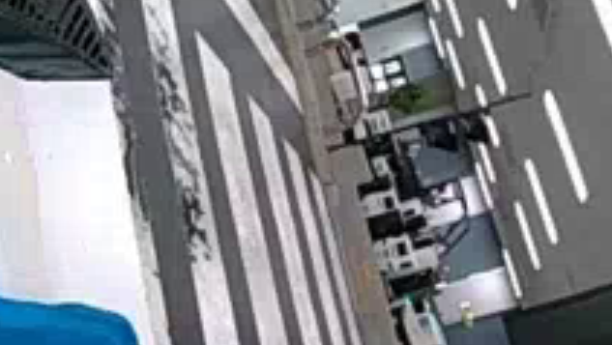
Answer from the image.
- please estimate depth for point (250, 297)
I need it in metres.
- Depth: 3.444 m.
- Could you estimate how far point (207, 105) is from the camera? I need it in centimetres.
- 376.5 cm or so.
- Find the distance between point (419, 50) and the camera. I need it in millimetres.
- About 7394 mm from the camera.
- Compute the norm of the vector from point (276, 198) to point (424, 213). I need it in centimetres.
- Around 326.1 cm, point to point.
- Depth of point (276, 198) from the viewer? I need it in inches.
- Estimated at 186.5 in.
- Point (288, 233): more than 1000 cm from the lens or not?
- No
